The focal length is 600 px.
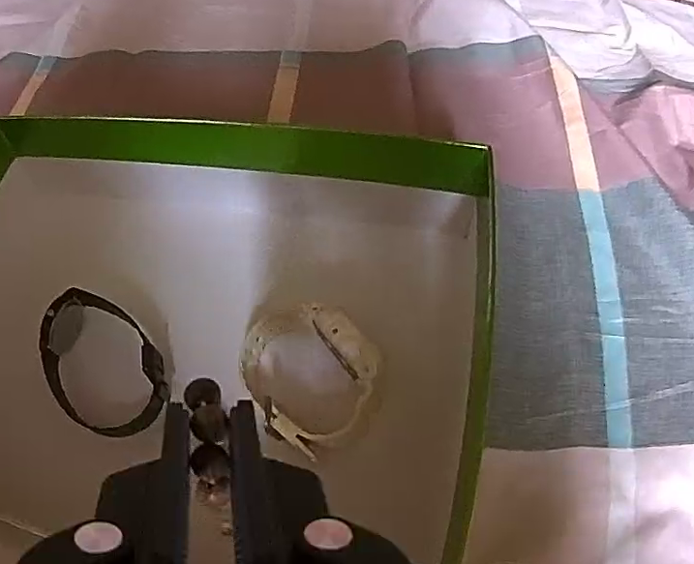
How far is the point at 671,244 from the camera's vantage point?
313 mm

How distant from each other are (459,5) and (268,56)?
0.503 feet

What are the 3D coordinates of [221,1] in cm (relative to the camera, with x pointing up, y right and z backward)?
(23.9, -9.8, -45.9)

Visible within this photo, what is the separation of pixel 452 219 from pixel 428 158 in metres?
0.044

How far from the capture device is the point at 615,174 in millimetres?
339

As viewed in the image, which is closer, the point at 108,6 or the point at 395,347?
the point at 395,347

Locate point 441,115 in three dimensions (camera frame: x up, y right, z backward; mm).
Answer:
(106, 65, -376)

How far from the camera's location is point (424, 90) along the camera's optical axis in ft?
1.269

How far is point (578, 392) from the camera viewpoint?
284mm

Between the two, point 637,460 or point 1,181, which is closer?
point 637,460

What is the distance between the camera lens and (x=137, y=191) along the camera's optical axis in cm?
33.1

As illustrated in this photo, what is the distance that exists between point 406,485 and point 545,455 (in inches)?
2.74

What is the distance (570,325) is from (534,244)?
52mm

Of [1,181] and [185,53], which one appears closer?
[1,181]

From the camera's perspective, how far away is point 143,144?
0.976 ft

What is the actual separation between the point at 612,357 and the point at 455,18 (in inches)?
10.61

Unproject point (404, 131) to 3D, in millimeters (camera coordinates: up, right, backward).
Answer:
(94, 38, -370)

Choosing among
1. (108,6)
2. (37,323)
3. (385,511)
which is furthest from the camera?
(108,6)

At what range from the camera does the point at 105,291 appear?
31.1 centimetres

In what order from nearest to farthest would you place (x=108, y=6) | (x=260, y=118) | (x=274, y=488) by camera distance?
(x=274, y=488), (x=260, y=118), (x=108, y=6)

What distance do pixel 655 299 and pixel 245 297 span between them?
0.232m

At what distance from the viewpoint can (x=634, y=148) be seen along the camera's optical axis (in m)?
0.339

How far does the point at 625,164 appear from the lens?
33.6cm
